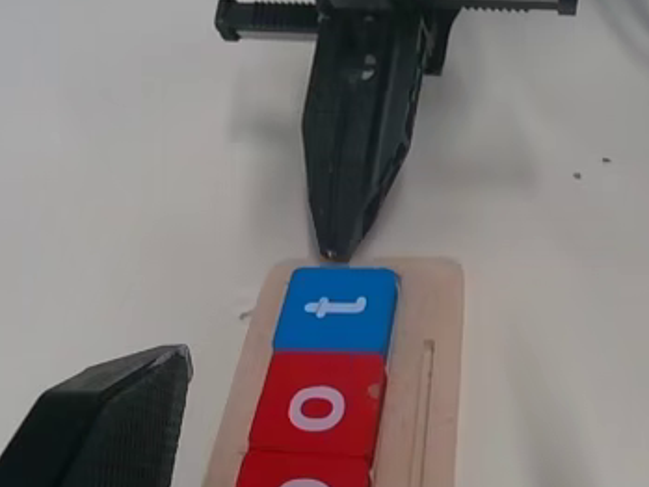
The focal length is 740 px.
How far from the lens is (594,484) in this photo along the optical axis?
16.6 centimetres

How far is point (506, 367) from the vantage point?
0.643ft

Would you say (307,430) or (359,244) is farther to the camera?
(359,244)

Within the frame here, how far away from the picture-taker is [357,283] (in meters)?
0.20

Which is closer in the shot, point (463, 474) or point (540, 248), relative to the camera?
point (463, 474)

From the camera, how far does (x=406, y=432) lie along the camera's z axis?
0.17 m

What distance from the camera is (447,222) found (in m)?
0.24

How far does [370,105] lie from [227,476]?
118 mm

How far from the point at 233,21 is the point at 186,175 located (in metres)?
0.06

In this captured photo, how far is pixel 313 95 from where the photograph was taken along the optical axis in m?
0.23

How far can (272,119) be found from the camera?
0.996 feet

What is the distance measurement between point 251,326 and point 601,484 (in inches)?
4.19

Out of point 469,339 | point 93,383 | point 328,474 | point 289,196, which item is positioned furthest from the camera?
point 289,196

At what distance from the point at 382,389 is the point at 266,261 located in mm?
79

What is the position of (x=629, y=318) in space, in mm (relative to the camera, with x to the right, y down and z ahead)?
(87, 22, 200)

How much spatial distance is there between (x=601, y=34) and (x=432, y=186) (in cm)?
12.3

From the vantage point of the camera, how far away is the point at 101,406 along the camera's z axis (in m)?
0.08

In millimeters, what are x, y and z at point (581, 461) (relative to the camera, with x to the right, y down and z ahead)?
(64, 54, 171)

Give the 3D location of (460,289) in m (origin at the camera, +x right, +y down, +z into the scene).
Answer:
(0.039, 0.013, 0.203)

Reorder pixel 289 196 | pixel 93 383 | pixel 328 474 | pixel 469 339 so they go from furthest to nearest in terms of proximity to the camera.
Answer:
pixel 289 196 > pixel 469 339 > pixel 328 474 > pixel 93 383

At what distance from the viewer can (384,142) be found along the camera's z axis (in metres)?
0.23

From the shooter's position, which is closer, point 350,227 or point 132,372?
point 132,372

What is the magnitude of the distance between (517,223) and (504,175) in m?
0.03
